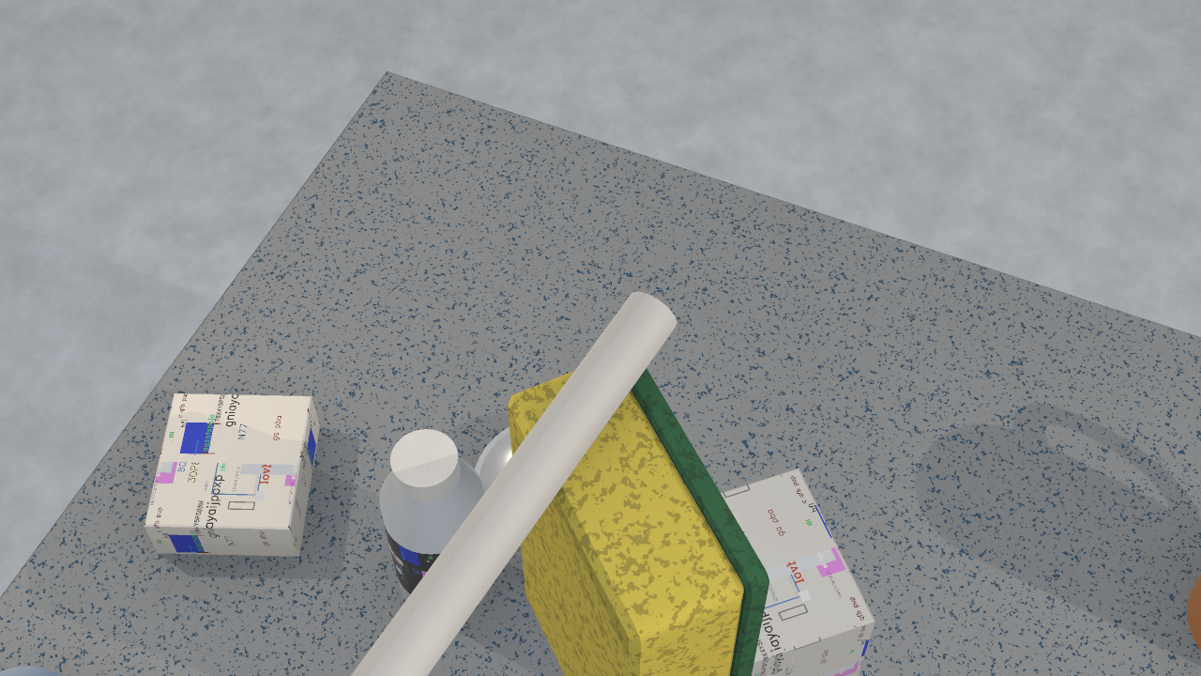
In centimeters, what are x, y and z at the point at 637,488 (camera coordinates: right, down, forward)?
(0.9, 3.5, 35.9)

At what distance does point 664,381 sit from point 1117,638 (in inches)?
10.43

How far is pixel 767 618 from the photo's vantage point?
55.2cm

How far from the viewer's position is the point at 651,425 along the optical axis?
37.1 cm

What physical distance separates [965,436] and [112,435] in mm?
1369

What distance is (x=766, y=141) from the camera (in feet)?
7.240

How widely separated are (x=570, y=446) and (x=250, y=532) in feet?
1.460

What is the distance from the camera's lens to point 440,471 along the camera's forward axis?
68.1 cm

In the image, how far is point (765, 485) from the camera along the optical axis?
0.583m

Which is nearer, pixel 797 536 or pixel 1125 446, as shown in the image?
pixel 797 536

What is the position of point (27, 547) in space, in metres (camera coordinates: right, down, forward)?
(-0.681, 0.249, 1.837)

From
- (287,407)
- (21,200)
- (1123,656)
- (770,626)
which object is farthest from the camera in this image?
(21,200)

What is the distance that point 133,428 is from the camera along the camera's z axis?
2.714 ft

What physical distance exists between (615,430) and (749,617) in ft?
0.176

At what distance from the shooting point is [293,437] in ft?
2.587

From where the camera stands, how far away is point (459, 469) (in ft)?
2.269
